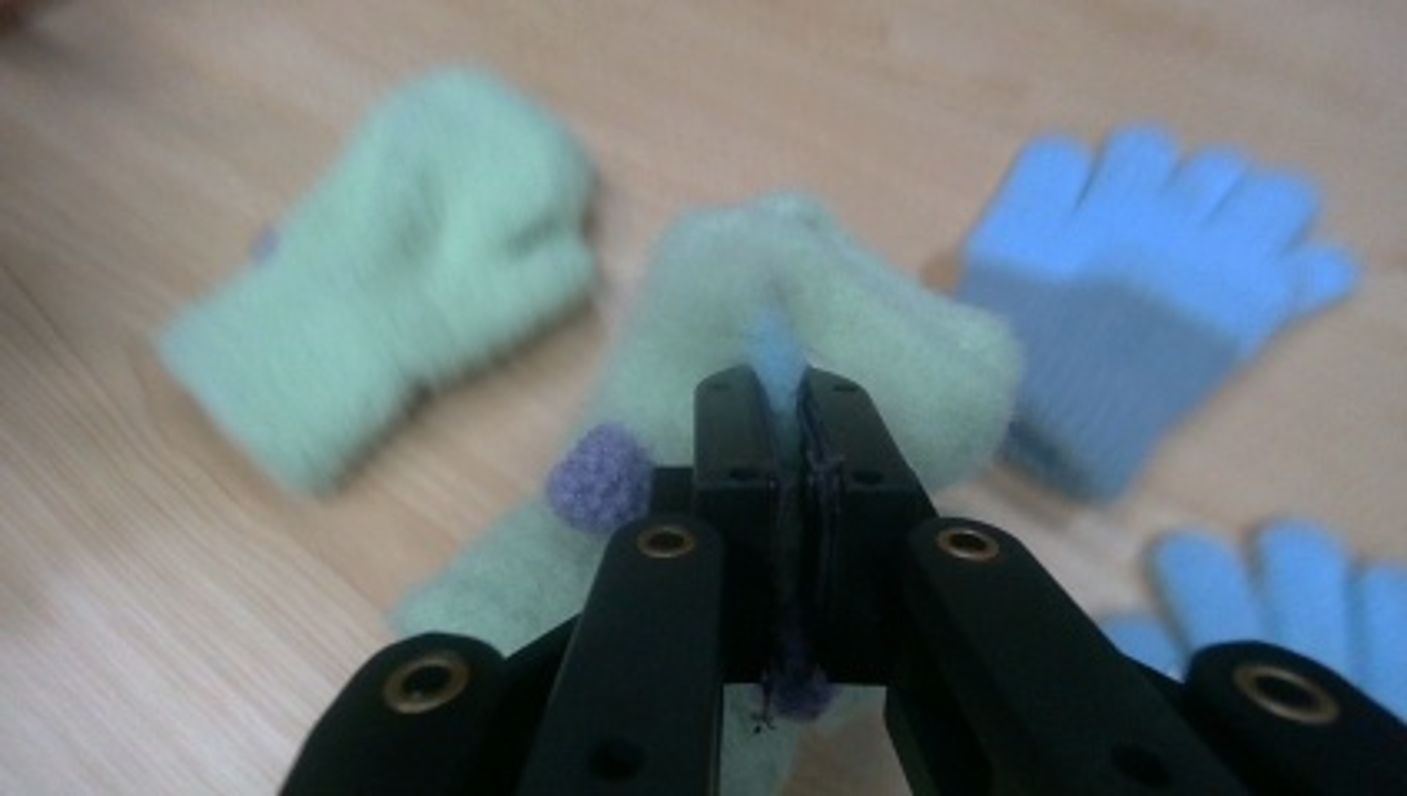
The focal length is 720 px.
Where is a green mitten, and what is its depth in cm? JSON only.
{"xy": [426, 260], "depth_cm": 17.4}
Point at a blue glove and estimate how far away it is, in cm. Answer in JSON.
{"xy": [1146, 266], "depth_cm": 18.5}
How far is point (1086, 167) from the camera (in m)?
0.210
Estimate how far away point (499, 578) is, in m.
0.135
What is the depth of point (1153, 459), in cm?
17.3
